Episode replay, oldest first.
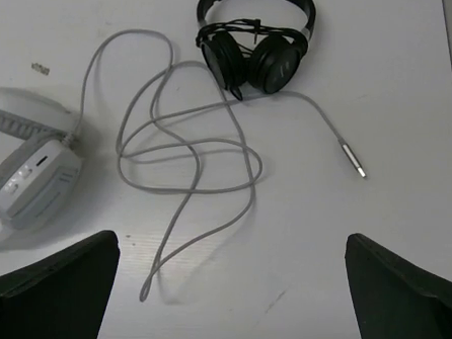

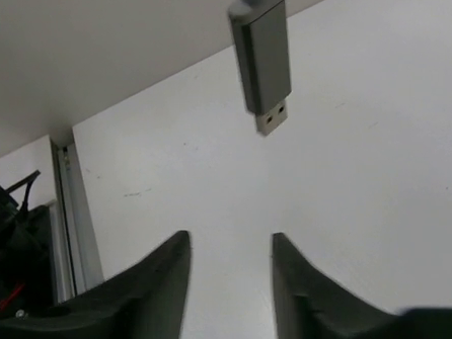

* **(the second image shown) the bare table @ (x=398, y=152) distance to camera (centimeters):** 45.3
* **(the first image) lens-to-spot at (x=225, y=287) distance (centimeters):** 45.7
